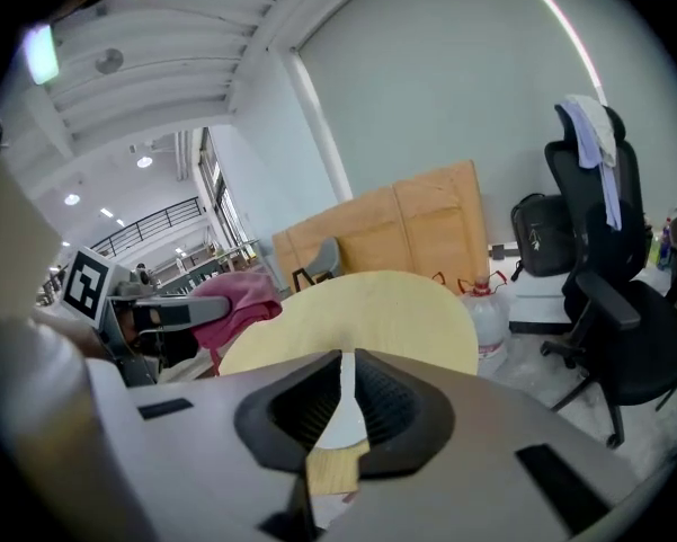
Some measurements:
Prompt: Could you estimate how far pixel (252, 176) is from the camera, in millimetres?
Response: Roughly 1893 millimetres.

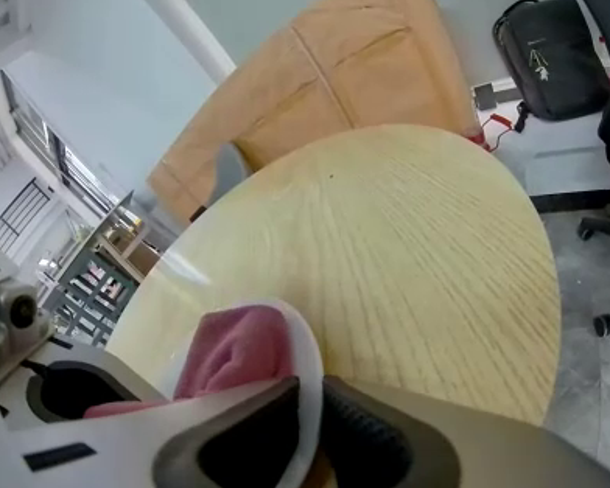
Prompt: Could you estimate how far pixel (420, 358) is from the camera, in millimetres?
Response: Roughly 95 millimetres.

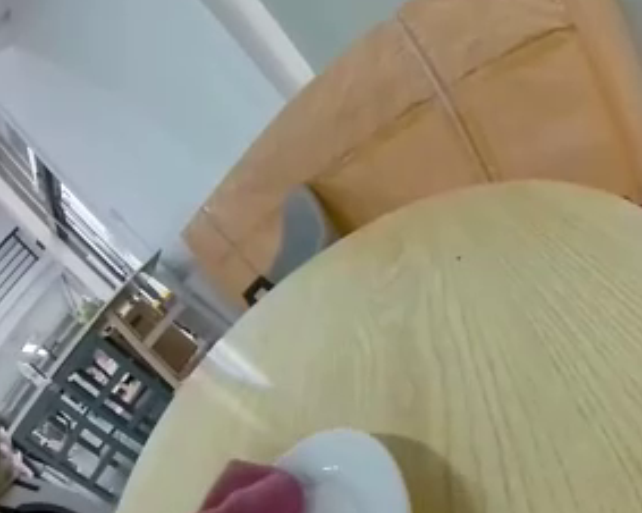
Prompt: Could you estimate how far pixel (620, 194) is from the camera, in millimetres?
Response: Roughly 605 millimetres.

